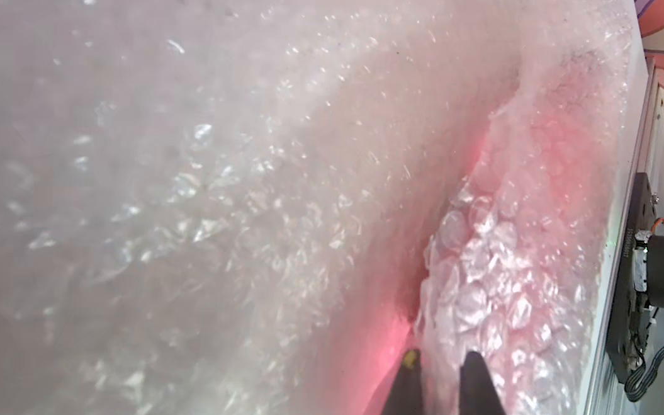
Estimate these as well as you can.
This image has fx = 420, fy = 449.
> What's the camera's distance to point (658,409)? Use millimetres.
Along the camera's viewing axis, point (658,409) is 423 millimetres out.
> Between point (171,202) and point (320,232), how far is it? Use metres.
Going straight from point (320,232) to point (171,202) covers 0.042 metres.
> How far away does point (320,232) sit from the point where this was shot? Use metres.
The distance between the lens and point (320,232) is 0.132 metres.
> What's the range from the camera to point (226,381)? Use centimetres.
Relative to the camera, point (226,381) sits at a depth of 11.7 centimetres.
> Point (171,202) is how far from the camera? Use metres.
The camera sees point (171,202) at a depth of 0.106 metres.
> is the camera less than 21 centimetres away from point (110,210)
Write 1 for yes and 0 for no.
1
